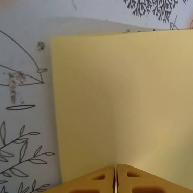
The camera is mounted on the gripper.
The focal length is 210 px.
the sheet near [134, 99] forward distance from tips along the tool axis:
9 millimeters
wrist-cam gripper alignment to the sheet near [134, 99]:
8 millimeters right, then 34 millimeters up
